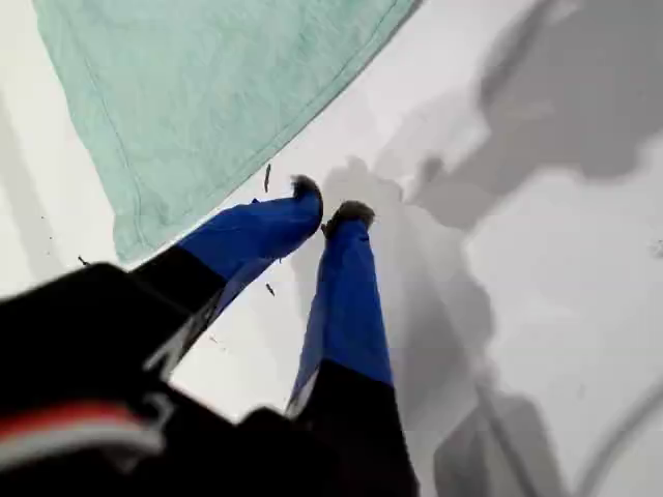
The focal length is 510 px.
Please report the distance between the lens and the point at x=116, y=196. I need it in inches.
Approx. 10.8 inches
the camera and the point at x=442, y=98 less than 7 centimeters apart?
No
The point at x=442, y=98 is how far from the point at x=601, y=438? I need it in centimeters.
Approx. 12.0 centimeters
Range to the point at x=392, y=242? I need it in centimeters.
Approx. 19.0 centimeters
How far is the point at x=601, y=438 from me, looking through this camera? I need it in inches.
Approx. 6.3 inches
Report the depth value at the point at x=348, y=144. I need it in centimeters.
Approx. 19.5 centimeters
